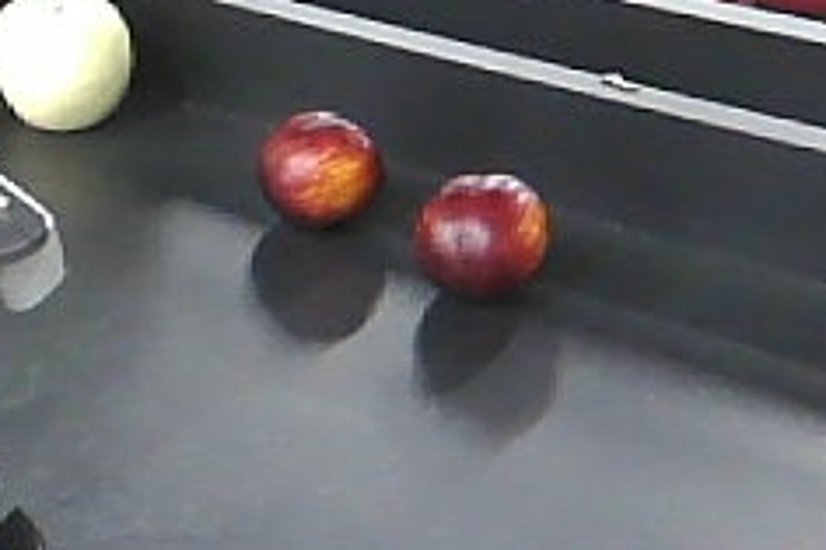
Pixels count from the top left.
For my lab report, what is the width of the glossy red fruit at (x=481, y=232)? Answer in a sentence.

From the image, the width of the glossy red fruit at (x=481, y=232) is estimated at 60 millimeters.

